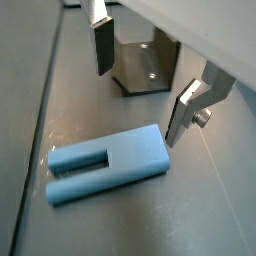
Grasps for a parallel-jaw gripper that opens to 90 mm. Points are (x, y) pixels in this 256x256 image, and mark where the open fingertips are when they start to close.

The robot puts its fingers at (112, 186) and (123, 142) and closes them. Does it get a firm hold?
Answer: No

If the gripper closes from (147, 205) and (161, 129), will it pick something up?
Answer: No

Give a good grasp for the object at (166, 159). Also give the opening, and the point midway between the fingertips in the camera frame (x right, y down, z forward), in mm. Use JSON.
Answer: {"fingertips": [[107, 131], [109, 207]], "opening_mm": 85, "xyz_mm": [-22, 36, 209]}

